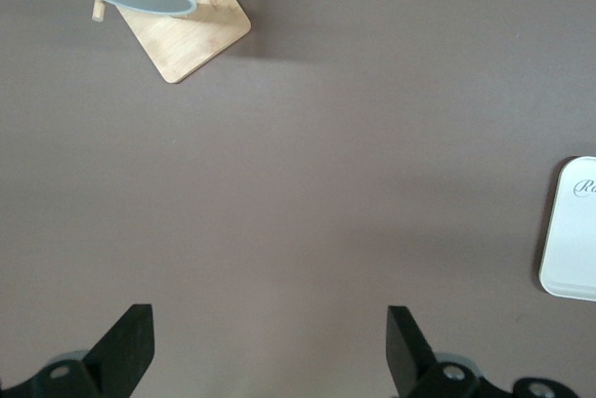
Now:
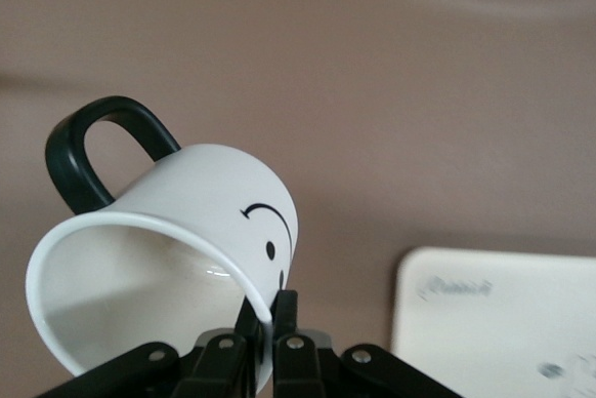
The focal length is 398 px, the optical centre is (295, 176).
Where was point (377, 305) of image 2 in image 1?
[537, 197]
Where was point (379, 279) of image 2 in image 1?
[541, 178]
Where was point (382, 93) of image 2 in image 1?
[562, 31]
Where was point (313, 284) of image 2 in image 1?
[490, 178]
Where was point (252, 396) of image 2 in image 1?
on the gripper
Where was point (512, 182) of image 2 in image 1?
out of view
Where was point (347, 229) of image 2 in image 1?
[520, 138]
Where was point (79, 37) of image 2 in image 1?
out of view
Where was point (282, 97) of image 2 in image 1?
[478, 34]
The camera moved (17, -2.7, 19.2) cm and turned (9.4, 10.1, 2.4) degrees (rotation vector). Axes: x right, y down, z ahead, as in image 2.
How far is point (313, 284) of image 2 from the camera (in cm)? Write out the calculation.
Match in image 1: (490, 178)
Lens distortion: small
Corrected for the turn = (490, 178) rotated by (-9.4, -10.1, -2.4) degrees = (412, 235)
Disparity in x = 412 - 313 = 99 px
Pixels from centre = 412 - 295 = 117 px
Depth = (focal length * move right - pixels from centre * move ahead) / disparity = (398 * 17 - 117 * 19.2) / 99 = (6766 - 2246.4) / 99 = 4519.6 / 99 = 45.7 cm
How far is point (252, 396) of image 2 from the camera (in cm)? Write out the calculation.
Match in image 1: it moves with the camera, so can't triangulate
Depth by eye ≈ 13.0 cm
